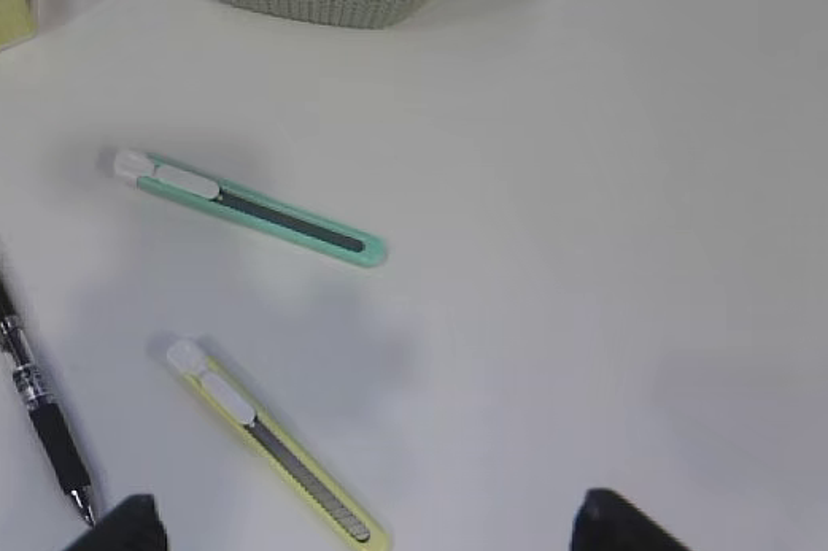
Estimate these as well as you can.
Question: Is the green knife @ (251, 211)'s pixel x-coordinate greater than half the image width? Answer in JSON.
Answer: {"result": "no"}

Question: Which is safer from a crop that removes the top part of the photo, the yellow knife @ (274, 448) or the green knife @ (251, 211)? Answer in JSON.
Answer: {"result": "the yellow knife"}

